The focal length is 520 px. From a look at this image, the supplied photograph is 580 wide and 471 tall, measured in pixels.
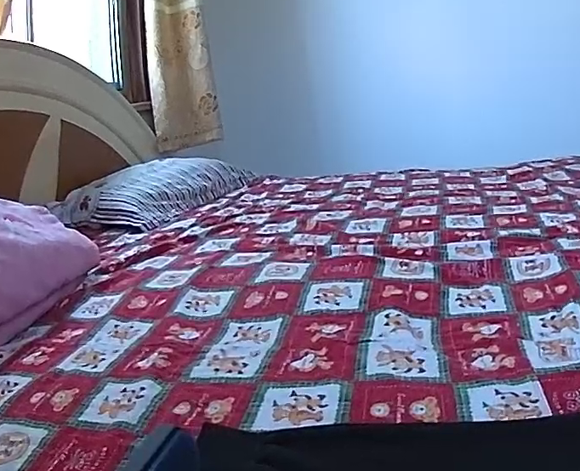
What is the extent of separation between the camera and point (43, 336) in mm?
690

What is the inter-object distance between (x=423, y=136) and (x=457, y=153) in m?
0.180

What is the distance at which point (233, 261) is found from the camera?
895 mm

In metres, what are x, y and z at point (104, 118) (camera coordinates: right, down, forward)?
(-0.607, -0.373, 1.570)

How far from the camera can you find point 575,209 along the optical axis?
955mm

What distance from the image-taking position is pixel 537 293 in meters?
0.616

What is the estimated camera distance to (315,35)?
7.713ft

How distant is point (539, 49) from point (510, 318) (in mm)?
2011

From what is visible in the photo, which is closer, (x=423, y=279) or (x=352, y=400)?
(x=352, y=400)

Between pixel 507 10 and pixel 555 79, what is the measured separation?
0.399 meters

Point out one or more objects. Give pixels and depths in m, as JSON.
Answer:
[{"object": "striped pillow", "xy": [163, 193], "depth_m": 1.336}, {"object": "red checked cartoon quilt", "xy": [426, 295], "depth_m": 0.657}]

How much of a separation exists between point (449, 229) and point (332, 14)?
1737 millimetres

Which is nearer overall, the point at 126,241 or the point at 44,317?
the point at 44,317

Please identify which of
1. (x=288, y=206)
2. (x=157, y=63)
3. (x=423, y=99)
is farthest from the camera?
(x=423, y=99)

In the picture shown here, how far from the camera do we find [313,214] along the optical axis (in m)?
1.131

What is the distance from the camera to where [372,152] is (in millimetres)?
2436

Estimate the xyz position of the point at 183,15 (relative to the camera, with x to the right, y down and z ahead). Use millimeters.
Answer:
(-448, -844, 1874)

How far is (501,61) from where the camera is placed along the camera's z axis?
7.119 feet
